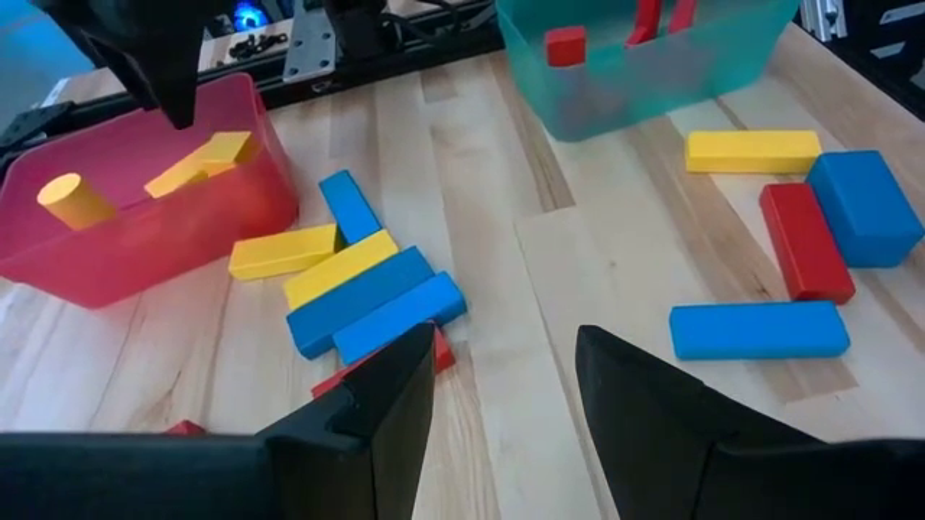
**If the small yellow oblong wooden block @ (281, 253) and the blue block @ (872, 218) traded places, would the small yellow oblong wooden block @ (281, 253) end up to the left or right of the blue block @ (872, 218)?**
right

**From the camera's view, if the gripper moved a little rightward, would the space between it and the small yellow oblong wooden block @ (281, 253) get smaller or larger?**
larger

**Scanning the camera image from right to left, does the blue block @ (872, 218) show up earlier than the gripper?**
yes

